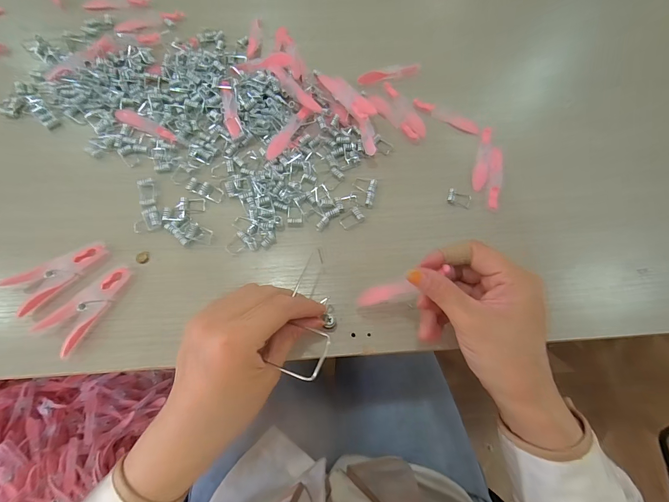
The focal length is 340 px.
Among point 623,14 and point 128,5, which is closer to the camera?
point 128,5

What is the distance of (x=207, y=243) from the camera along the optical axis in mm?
304

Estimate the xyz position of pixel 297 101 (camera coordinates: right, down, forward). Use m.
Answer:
(-0.039, -0.157, 0.353)

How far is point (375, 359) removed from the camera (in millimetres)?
465

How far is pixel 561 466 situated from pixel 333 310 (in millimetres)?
187

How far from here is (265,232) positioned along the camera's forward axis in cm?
30.8

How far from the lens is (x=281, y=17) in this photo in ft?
4.828

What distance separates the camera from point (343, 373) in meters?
0.464

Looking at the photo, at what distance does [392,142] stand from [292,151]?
0.352 ft

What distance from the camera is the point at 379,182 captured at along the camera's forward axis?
0.340 meters

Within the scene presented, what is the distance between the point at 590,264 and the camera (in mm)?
1360

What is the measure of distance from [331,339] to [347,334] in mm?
14

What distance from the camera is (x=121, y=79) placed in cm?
35.9

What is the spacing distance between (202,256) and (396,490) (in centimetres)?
28.3

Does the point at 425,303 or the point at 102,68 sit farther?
the point at 102,68

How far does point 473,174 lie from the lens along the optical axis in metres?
0.348

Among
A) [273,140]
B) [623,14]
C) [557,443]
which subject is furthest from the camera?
[623,14]

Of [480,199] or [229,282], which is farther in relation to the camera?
[480,199]

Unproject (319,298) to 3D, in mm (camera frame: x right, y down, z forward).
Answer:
(-13, 42, 295)

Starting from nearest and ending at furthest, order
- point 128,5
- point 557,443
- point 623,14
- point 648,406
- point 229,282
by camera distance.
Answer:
point 557,443 < point 229,282 < point 128,5 < point 648,406 < point 623,14

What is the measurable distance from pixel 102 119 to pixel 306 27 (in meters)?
1.455

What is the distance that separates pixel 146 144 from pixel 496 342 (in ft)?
1.172

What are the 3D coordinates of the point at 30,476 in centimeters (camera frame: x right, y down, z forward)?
(-45.4, 33.7, 50.2)
